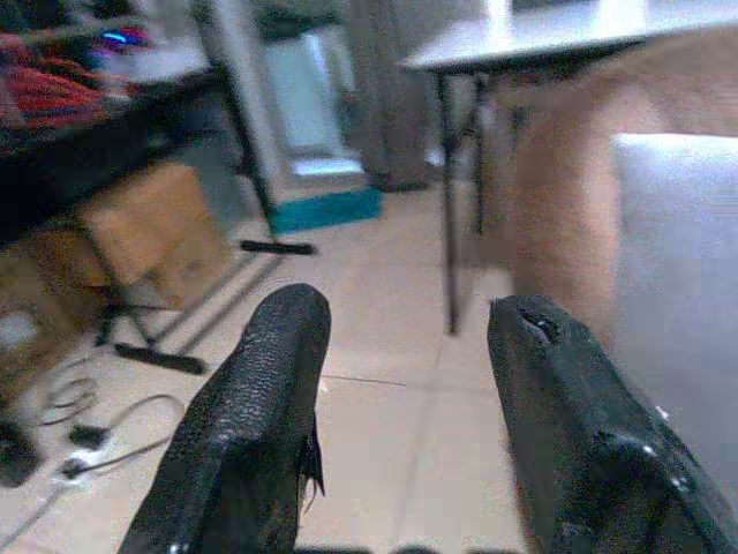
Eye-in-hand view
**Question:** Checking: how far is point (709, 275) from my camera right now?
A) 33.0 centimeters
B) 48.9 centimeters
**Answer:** A

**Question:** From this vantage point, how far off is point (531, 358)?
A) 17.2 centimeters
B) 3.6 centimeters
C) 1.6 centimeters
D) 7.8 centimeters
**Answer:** D

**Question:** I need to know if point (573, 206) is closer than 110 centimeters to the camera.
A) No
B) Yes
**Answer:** B

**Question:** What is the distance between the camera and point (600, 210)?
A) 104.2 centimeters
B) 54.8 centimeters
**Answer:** B

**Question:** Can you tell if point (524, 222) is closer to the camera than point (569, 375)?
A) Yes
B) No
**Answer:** B

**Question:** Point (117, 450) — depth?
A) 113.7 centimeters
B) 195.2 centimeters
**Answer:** A

